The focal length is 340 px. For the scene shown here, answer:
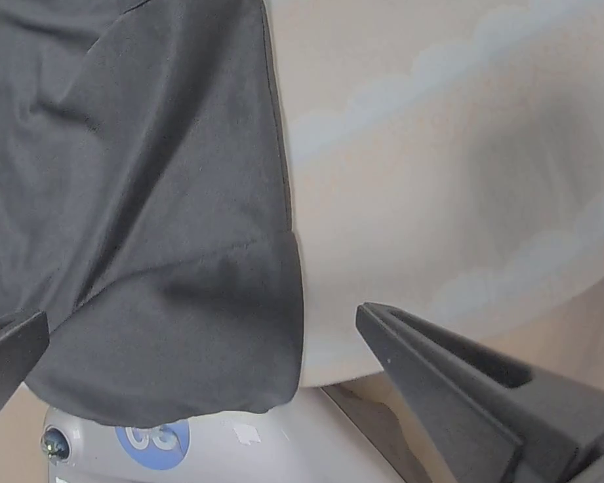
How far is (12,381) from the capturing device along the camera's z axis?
0.219ft

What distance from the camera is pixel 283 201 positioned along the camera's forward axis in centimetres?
12.8

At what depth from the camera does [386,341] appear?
3.72 inches

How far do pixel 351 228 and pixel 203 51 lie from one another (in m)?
0.097

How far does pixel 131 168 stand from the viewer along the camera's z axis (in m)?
0.135

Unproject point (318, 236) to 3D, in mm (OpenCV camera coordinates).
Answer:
(6, -2, 127)

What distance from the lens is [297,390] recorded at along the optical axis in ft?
0.445

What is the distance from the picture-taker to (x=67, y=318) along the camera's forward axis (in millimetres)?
147

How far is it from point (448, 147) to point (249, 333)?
9.6 cm

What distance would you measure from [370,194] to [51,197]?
0.158 metres

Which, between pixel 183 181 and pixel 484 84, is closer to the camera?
pixel 484 84

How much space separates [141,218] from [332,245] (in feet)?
0.272

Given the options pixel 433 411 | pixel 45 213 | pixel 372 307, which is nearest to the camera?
pixel 433 411

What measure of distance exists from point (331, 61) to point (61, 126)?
0.490 feet

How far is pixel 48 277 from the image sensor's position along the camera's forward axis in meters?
0.149

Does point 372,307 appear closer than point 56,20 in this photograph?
Yes

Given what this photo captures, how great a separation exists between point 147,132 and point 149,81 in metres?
0.025

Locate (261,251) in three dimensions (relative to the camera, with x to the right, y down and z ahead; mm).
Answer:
(-14, 4, 128)

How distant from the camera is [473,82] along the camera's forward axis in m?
0.115

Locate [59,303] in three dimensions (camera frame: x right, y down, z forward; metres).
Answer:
(-0.120, 0.039, 0.148)

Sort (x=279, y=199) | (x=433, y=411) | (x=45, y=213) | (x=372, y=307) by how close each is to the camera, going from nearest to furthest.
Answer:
(x=433, y=411)
(x=372, y=307)
(x=279, y=199)
(x=45, y=213)

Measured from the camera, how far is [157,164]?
0.137m

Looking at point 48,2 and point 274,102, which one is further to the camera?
point 48,2
